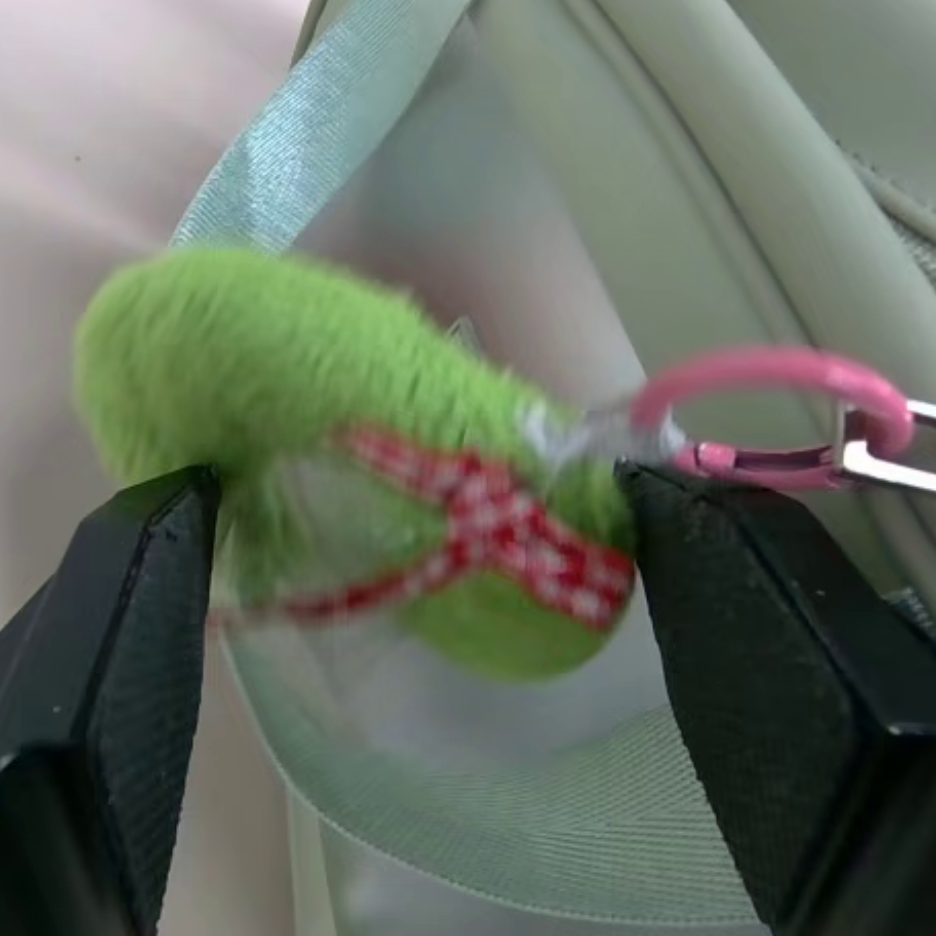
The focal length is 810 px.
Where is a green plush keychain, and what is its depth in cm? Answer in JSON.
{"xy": [255, 366], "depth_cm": 9.0}
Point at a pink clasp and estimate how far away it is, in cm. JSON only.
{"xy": [889, 444], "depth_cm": 7.4}
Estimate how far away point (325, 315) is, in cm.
9.2
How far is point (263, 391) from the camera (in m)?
0.091
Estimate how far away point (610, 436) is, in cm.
9.3
